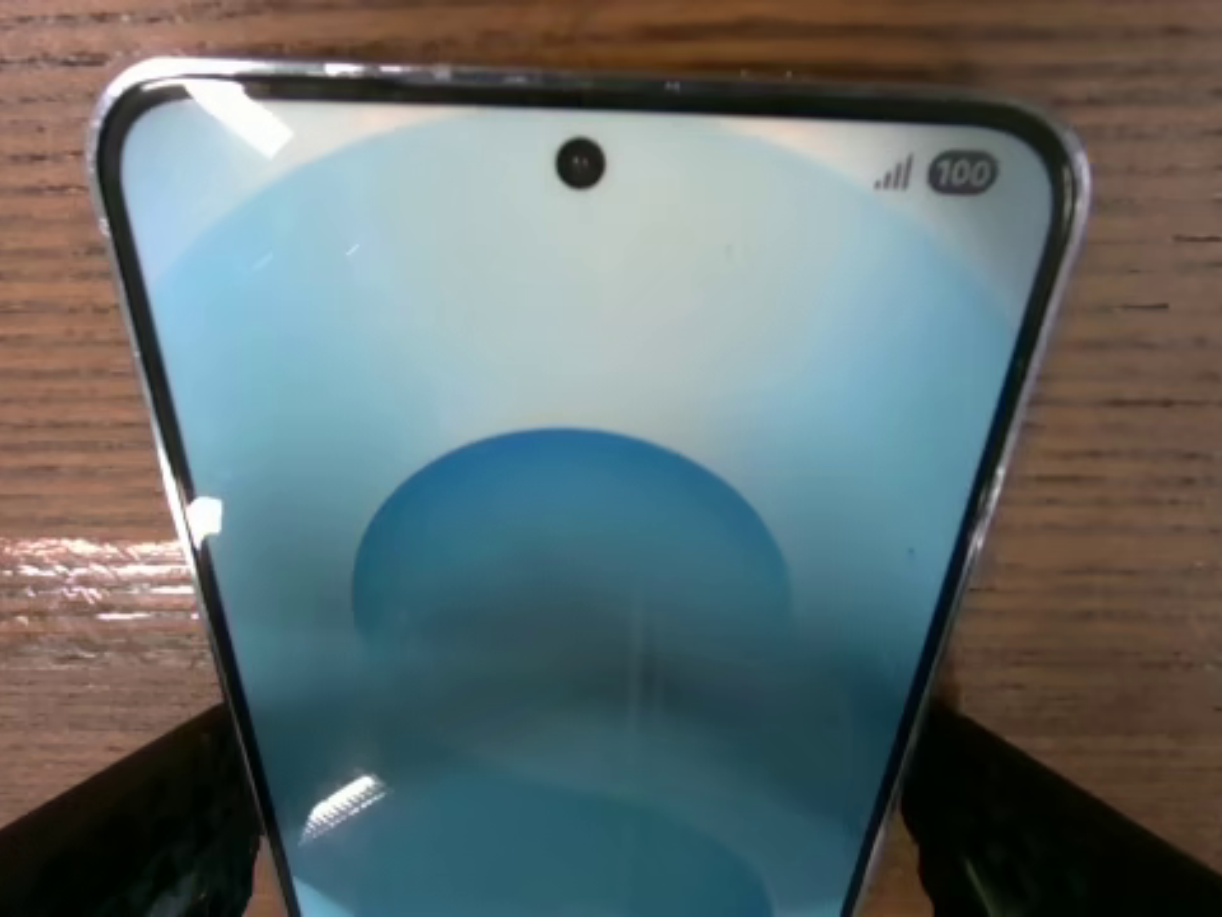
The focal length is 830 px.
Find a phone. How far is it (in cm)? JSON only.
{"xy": [589, 332], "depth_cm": 6.4}
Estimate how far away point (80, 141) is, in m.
0.06
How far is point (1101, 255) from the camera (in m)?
0.07
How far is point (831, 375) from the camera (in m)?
0.07
